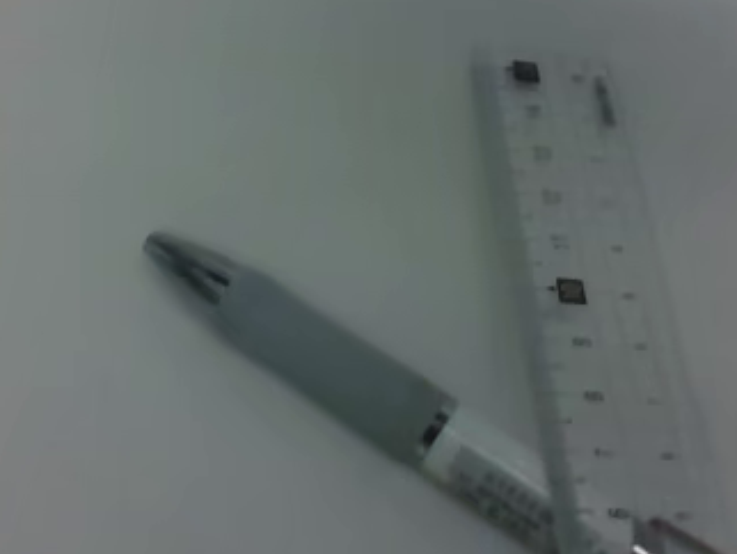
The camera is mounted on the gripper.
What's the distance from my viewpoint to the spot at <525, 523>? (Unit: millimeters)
Around 213 mm.
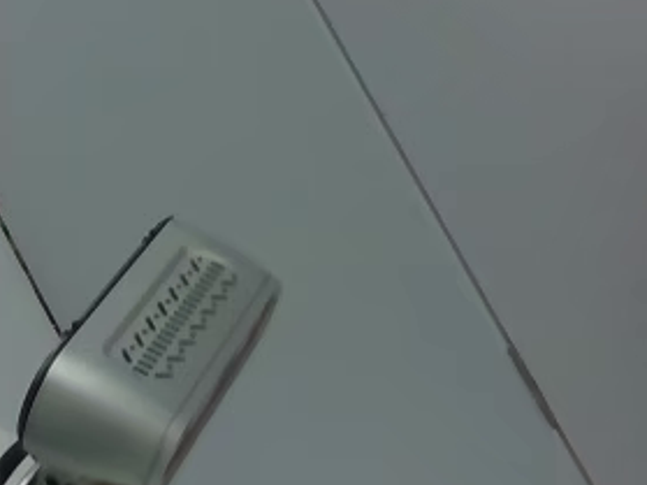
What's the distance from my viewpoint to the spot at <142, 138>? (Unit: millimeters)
Around 886 mm.
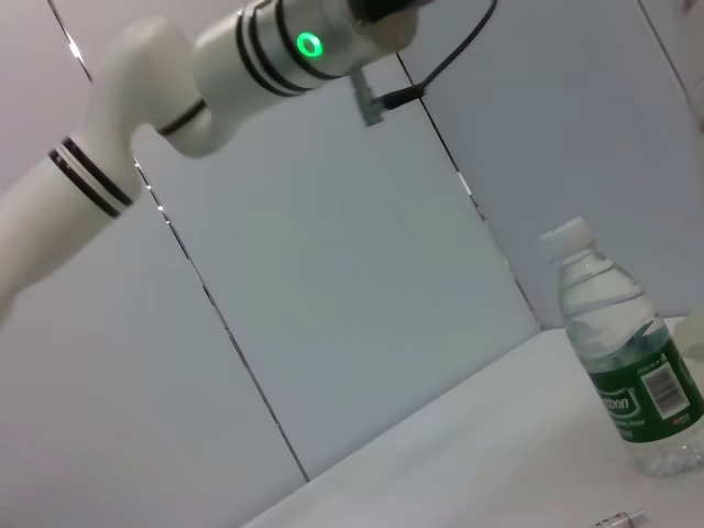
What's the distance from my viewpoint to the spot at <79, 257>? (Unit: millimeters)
Around 821 mm.
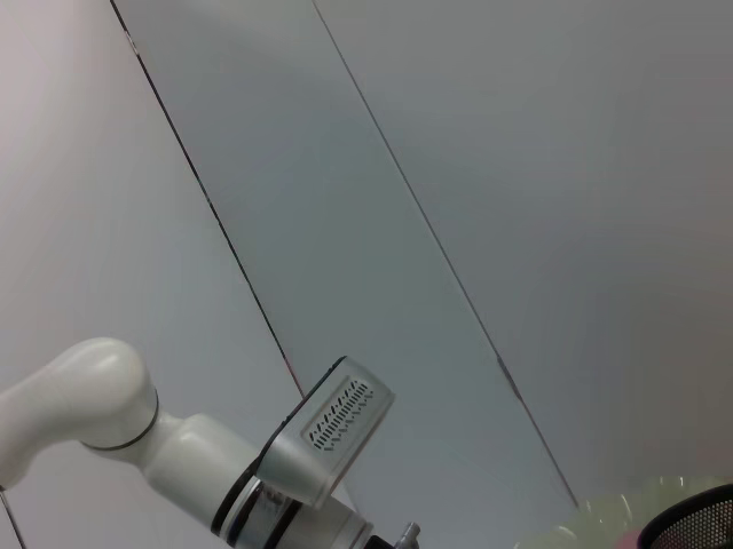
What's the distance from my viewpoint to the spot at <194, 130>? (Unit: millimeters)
Around 1038 mm.
